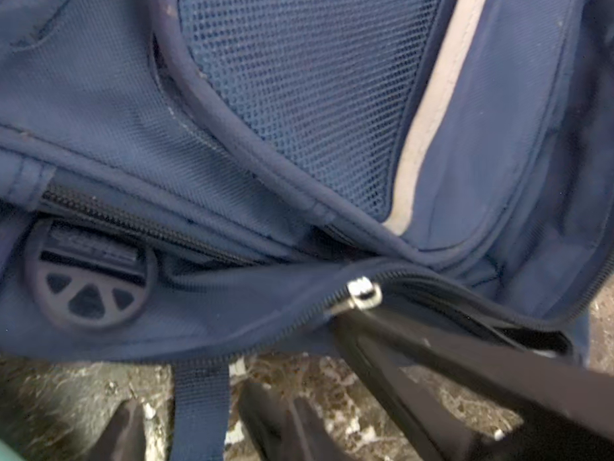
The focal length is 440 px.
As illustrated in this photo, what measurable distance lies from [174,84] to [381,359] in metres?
0.100

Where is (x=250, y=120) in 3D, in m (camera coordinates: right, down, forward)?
(-0.015, -0.025, 0.107)

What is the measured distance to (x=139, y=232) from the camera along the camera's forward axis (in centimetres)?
11.1

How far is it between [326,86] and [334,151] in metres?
0.017

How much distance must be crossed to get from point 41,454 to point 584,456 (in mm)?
159

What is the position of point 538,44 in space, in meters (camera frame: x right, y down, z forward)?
(0.091, -0.071, 0.195)

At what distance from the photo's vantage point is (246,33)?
104mm

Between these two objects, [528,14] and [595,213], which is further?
[595,213]

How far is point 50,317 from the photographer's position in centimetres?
9.8

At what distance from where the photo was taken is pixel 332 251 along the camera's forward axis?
0.144 metres

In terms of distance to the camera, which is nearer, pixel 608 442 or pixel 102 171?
pixel 102 171

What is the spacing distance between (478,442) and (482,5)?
5.31 inches

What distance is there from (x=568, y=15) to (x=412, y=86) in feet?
0.328

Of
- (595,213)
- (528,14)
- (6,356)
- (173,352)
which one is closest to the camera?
(173,352)

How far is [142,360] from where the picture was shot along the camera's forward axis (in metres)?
0.114

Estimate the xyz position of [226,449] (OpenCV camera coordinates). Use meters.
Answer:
(-0.035, 0.082, 0.188)

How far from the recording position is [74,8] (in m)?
0.087

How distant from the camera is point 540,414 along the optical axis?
0.127 metres

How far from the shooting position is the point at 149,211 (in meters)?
0.107

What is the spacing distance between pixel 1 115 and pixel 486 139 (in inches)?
6.47

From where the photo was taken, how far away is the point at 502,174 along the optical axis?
188mm

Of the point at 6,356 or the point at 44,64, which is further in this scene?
the point at 6,356

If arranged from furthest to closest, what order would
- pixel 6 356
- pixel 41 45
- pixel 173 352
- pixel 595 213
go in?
1. pixel 595 213
2. pixel 6 356
3. pixel 173 352
4. pixel 41 45
